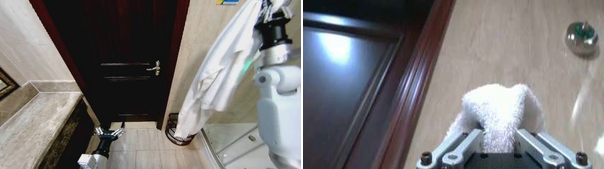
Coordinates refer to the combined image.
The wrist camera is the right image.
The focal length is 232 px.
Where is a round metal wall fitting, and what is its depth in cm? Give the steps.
Location: (581, 38)
Edge pixels: (565, 38), (597, 38)
Size in the image = 597 - 565 = 32 px
Actual size ≈ 9.2 cm
Distance = focal length * actual size / size in the image = 232 * 9.2 / 32 = 66.7 cm
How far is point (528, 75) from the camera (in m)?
0.620
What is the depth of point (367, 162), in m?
0.561
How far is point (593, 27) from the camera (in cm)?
74.8
